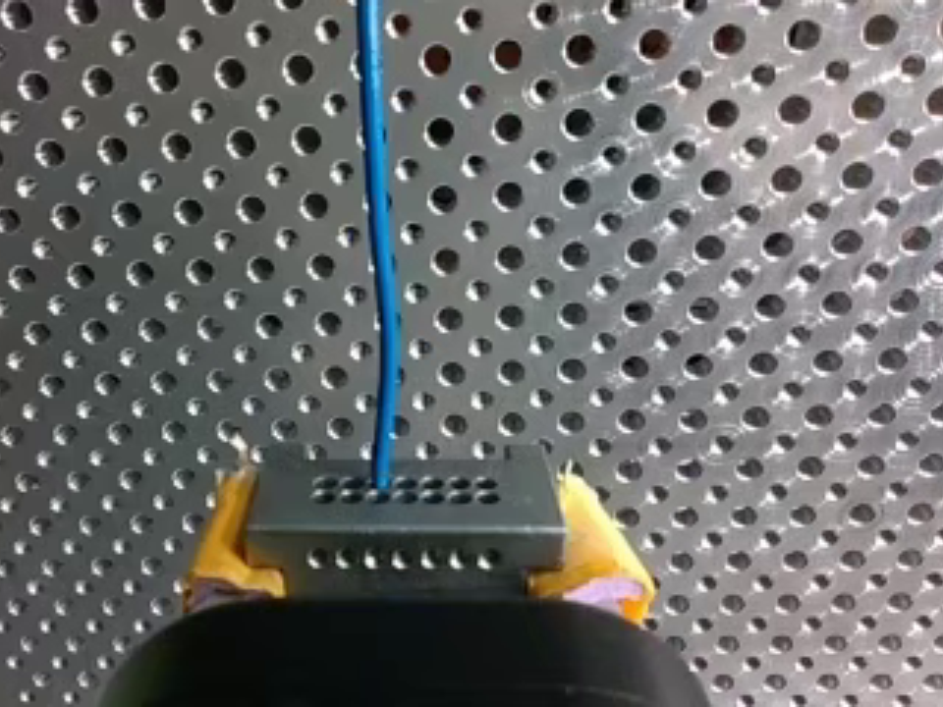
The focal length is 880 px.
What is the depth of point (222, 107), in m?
0.265
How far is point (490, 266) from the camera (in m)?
0.281
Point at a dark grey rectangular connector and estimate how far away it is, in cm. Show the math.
Pixel: (446, 534)
Edges: (249, 519), (561, 519)
Span in pixels = 561 - 249 = 312 px
Real span ~ 4.1 cm
Depth = focal length * real span / span in pixels = 880 * 4.1 / 312 = 11.6 cm
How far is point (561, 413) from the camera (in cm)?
30.3
